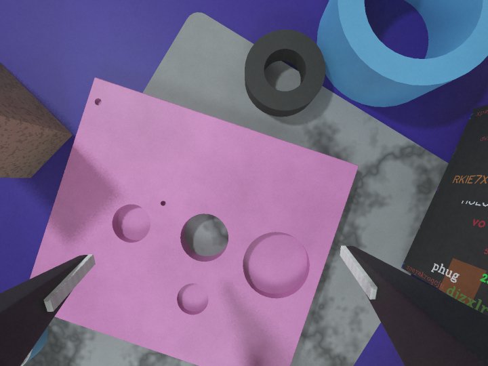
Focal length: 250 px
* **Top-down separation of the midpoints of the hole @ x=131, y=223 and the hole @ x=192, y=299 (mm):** 77mm
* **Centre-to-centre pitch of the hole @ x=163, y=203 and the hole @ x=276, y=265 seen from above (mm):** 101mm
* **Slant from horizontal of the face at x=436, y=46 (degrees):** 90 degrees
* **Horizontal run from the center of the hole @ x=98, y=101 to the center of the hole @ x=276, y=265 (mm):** 190mm
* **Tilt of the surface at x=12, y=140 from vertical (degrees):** 0 degrees
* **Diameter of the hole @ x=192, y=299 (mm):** 25mm
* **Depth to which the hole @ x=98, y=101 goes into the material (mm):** 3mm
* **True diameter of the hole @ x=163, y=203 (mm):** 4mm
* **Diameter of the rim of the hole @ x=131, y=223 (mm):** 30mm
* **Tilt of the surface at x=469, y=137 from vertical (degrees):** 0 degrees
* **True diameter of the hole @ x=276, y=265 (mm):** 53mm
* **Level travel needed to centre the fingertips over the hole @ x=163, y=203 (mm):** 55mm
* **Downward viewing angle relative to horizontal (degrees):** 89 degrees
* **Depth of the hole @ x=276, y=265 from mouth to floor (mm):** 8mm
